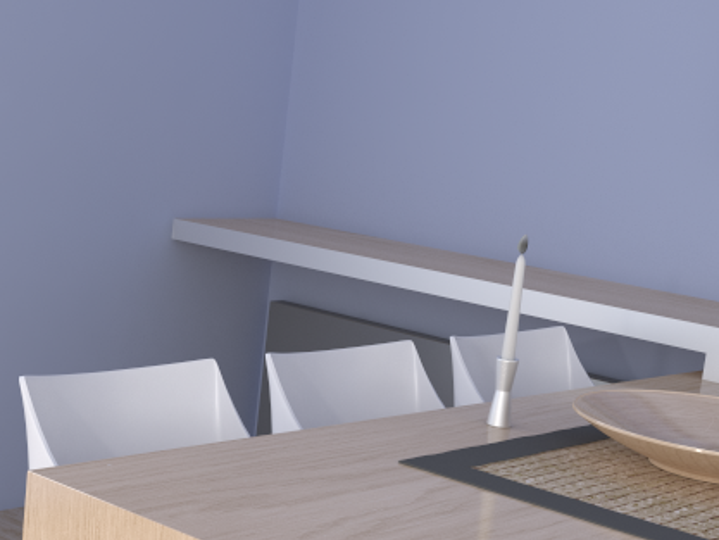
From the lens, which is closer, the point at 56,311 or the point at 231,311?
the point at 56,311

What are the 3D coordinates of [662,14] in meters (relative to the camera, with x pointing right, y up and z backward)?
(0.78, 0.66, -4.09)

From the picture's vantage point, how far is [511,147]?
14.4 feet

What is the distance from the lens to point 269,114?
192 inches

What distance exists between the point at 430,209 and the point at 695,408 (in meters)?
1.85

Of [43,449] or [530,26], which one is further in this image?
[530,26]

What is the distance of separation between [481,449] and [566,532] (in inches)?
17.3

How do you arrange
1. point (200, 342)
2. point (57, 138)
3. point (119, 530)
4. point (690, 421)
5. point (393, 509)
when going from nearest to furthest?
point (119, 530), point (393, 509), point (690, 421), point (57, 138), point (200, 342)

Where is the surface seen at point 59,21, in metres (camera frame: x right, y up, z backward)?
(-0.82, 0.68, -4.17)

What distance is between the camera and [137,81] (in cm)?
442

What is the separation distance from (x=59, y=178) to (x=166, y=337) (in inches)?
26.5

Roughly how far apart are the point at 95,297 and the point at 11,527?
0.72 meters

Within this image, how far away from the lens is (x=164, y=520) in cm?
196

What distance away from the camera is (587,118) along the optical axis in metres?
4.24

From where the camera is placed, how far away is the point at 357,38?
474 cm

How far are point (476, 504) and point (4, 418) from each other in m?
2.33

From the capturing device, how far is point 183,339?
473cm

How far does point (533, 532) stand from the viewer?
2.12 meters

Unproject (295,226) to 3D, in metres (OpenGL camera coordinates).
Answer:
(-0.20, 0.13, -4.76)

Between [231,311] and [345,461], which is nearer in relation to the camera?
[345,461]

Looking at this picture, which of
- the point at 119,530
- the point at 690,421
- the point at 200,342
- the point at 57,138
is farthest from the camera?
the point at 200,342

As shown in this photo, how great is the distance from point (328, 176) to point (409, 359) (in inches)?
69.1

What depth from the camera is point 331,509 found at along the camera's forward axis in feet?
6.91
